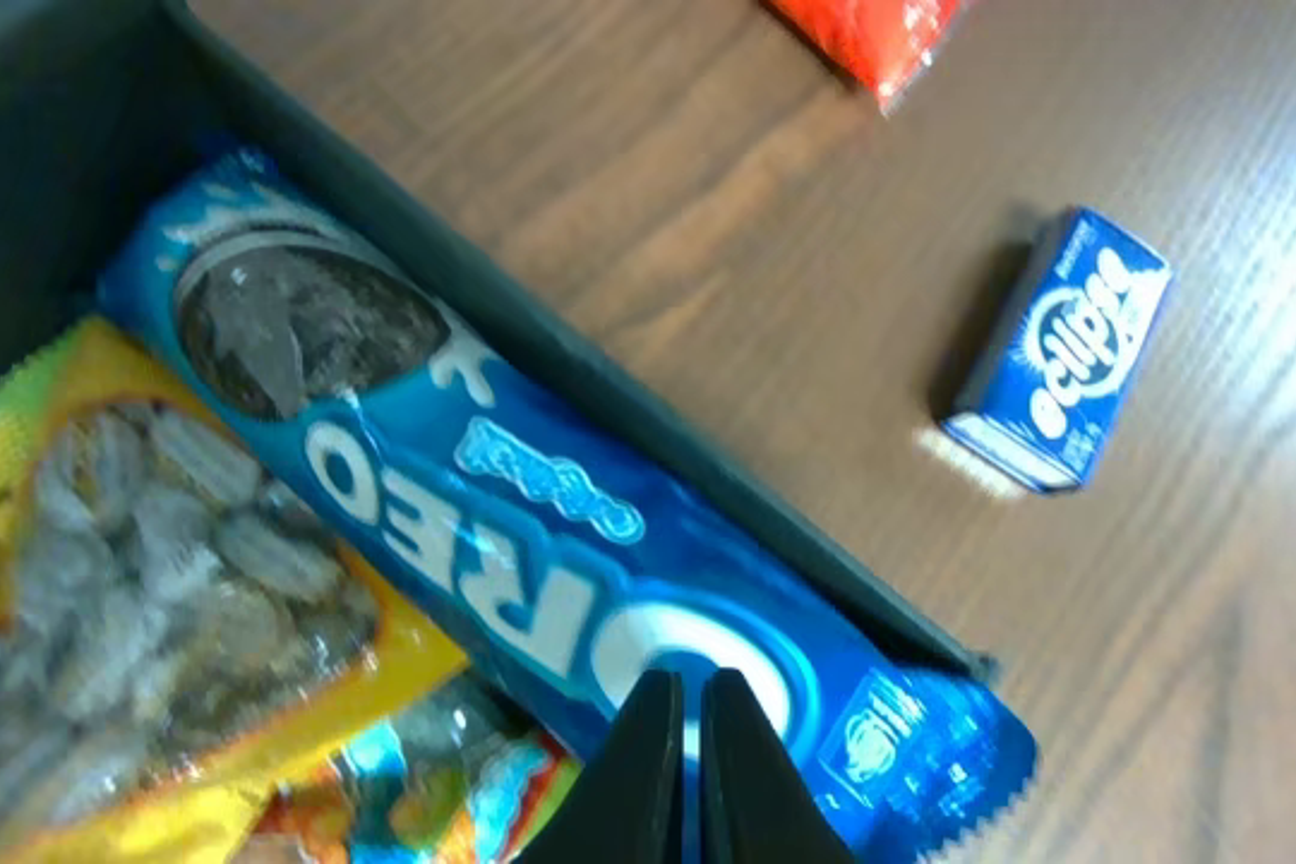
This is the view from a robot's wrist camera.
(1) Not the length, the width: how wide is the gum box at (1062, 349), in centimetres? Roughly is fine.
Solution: The gum box at (1062, 349): about 4 cm.
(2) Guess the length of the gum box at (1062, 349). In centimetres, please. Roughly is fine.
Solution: 8 cm.
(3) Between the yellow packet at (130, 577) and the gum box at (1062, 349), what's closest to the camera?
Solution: That would be the yellow packet.
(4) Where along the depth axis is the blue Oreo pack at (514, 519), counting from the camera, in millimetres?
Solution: Its depth is about 122 mm.
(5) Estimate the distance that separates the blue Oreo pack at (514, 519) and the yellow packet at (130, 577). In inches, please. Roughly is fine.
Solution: Estimated: 3 in.
